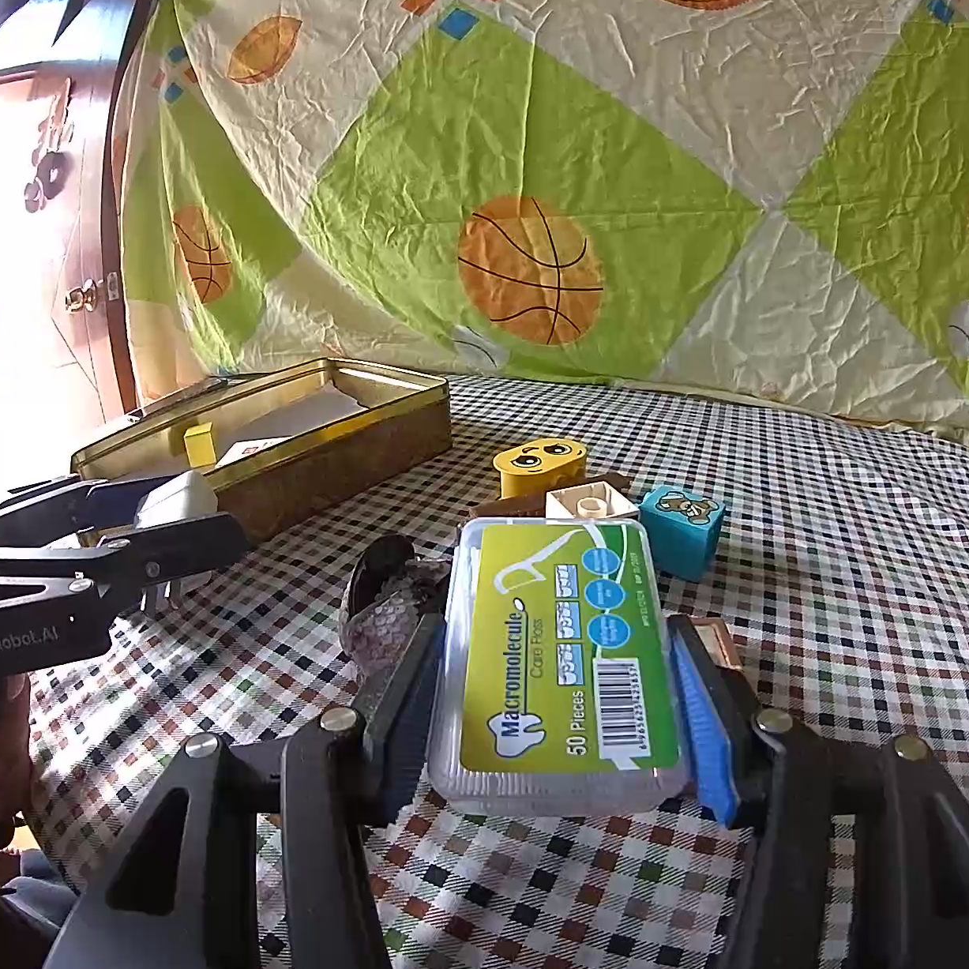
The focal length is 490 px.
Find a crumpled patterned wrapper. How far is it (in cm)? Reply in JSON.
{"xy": [382, 612], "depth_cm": 16.0}
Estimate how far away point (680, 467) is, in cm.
34.1
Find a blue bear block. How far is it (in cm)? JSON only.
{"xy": [682, 521], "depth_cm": 22.1}
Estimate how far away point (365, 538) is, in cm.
25.4
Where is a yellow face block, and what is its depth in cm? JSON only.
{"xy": [540, 466], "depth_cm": 27.1}
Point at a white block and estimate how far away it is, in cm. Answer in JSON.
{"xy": [591, 503], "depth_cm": 21.5}
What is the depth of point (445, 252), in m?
0.456
